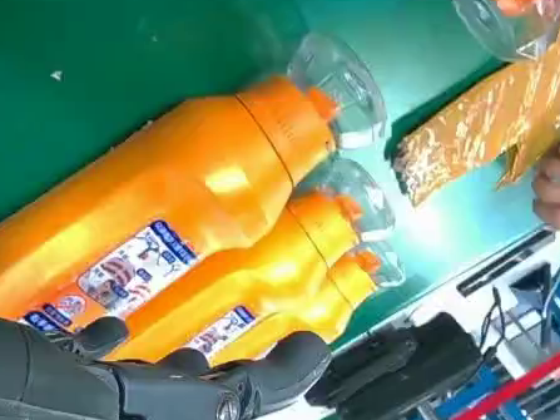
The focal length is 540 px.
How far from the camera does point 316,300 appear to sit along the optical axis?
0.46 metres

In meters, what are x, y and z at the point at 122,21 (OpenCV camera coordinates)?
(-0.067, -0.080, 0.225)

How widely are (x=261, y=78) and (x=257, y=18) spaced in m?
0.04

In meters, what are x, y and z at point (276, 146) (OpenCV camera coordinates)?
(-0.003, -0.031, 0.267)

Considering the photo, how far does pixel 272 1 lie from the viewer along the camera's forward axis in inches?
10.29

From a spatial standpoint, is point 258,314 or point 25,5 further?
point 258,314

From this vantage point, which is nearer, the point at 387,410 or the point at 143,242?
the point at 143,242

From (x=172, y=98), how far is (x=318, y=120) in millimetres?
75

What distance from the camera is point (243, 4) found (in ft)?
0.83

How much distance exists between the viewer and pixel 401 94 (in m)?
0.39

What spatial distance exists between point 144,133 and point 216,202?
0.05 metres

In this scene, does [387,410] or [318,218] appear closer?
[318,218]

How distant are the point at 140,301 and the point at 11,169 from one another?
0.09 metres

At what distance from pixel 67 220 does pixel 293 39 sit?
5.84 inches

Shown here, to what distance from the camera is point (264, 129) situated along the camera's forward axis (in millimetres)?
263

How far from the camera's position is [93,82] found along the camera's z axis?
239 millimetres

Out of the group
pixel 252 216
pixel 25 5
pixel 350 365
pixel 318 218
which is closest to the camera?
pixel 25 5

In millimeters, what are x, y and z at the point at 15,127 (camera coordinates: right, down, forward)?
(-121, -38, 234)

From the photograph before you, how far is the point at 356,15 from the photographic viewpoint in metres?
0.30

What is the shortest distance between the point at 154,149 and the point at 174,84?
0.04 metres

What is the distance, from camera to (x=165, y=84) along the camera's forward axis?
265mm

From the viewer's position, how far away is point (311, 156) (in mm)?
283

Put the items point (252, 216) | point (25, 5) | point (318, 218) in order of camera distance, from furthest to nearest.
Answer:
1. point (318, 218)
2. point (252, 216)
3. point (25, 5)
